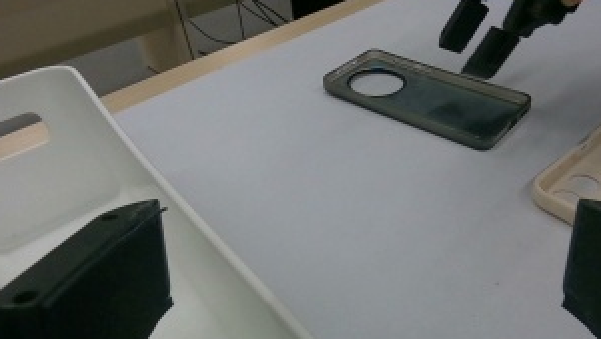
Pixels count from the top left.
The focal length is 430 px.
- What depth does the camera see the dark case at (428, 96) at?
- The depth is 368 millimeters.
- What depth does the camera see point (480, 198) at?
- The depth is 270 millimeters.
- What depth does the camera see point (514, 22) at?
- The depth is 275 millimeters.
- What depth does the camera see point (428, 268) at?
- The depth is 232 millimeters.
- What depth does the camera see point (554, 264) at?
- The depth is 223 millimeters.
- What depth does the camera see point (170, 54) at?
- The depth is 1888 millimeters.
